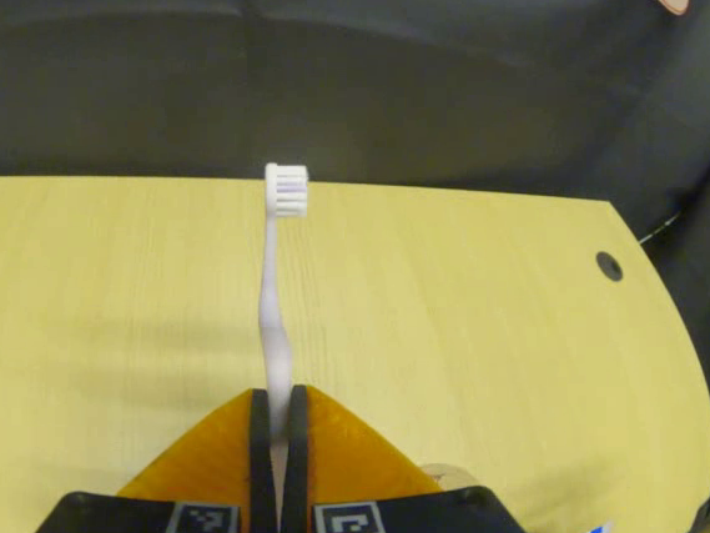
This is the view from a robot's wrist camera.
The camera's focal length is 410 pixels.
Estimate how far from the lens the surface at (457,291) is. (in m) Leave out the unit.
0.424

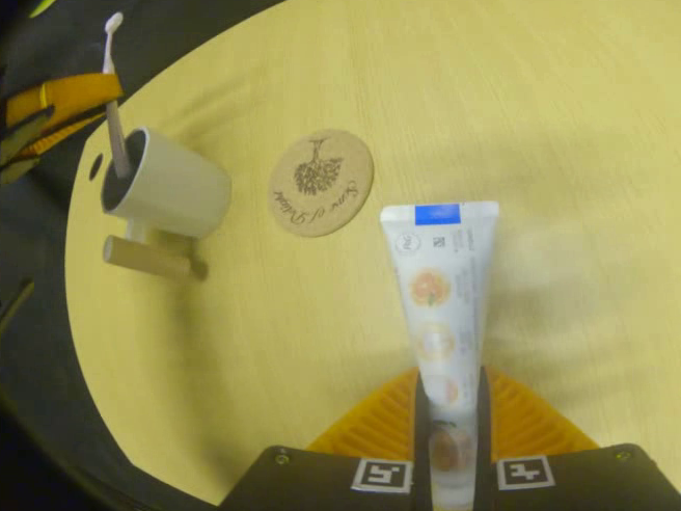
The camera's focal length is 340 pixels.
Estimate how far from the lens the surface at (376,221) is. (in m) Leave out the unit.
0.224

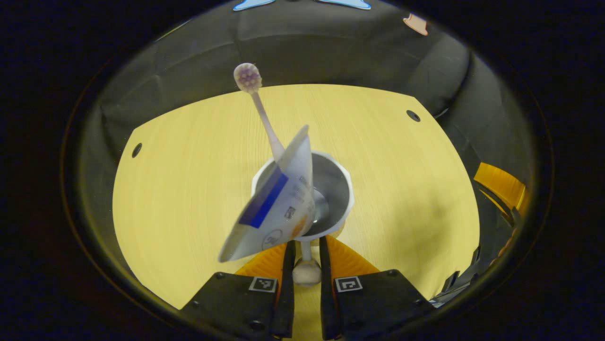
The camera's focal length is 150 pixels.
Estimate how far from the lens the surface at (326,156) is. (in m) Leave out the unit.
0.120

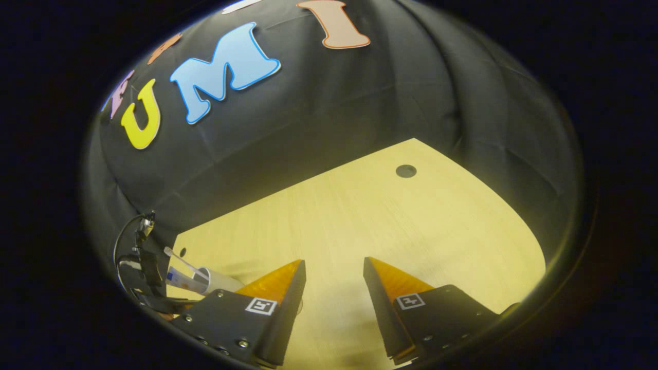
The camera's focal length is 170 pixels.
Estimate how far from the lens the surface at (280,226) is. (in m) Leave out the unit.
0.386

